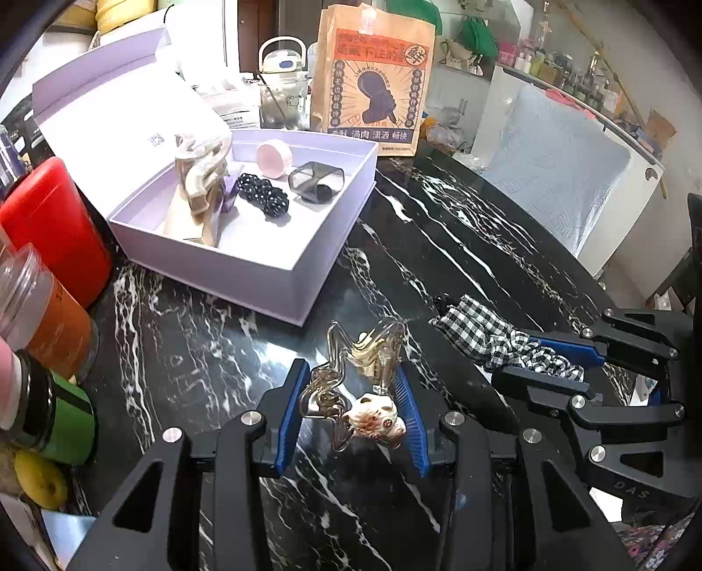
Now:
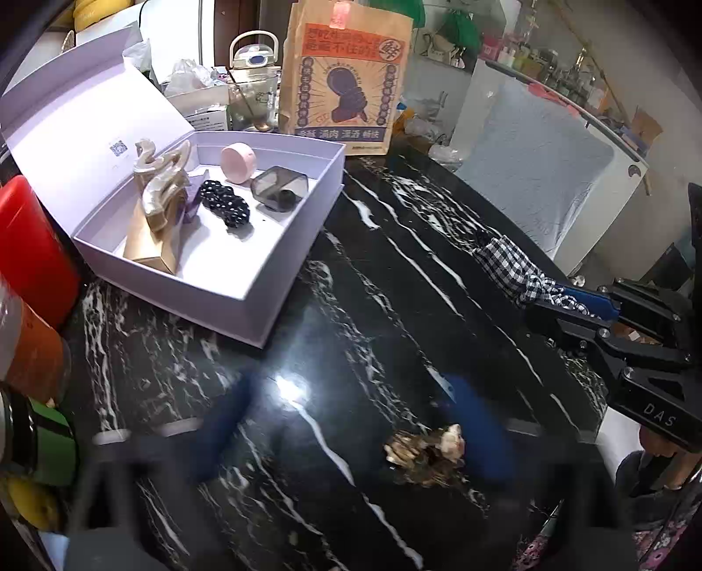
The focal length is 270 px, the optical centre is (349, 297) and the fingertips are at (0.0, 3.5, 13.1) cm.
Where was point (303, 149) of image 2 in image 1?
[338, 147]
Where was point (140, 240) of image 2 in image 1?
[179, 223]
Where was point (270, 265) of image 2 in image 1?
[314, 247]
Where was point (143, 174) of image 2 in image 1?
[184, 161]
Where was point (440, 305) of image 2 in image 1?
[472, 292]
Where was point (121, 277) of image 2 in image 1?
[158, 258]
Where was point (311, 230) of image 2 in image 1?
[348, 219]
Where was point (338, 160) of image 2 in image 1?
[371, 157]
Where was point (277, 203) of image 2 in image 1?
[314, 195]
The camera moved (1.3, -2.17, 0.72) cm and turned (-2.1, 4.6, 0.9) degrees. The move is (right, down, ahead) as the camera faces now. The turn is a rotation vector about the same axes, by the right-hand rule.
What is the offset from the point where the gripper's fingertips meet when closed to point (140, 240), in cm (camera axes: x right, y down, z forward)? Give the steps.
In image 1: (179, 223)
Lens distortion: large, but it has little effect on this depth
With the camera's turn undone = (179, 223) rotated by (2.1, -4.6, -0.9) degrees = (144, 211)
Shift in y = 211 - 240 = -29 px
Pixels from centre = 211 - 297 = -86 px
Depth = (focal length · move down - pixels from centre · move ahead) / shift = (270 · (-2.17) - (-86) · 0.72) / (-29) = (-585.9 - (-61.92)) / (-29) = -523.98 / (-29) = 18.1 cm
Right of the camera ≈ -18.5 cm
Down from the camera ≈ -5.0 cm
From the fingertips = (right, down, depth) - fingertips = (-18.5, -5.0, 18.1) - (0.0, 3.5, 13.1) = (-18.5, -8.5, 5.0) cm
Is that point where the fingertips would close? no
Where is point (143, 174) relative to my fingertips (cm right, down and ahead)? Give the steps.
In image 1: (184, 161)
Lens distortion: too large to triangulate
Depth by eye ≈ 16.3 cm
Right of the camera ≈ -17.8 cm
Down from the camera ≈ -10.6 cm
From the fingertips = (right, down, depth) - fingertips = (-17.8, -10.6, 16.3) - (0.0, 3.5, 13.1) = (-17.8, -14.1, 3.2) cm
Is that point where the fingertips would close? no
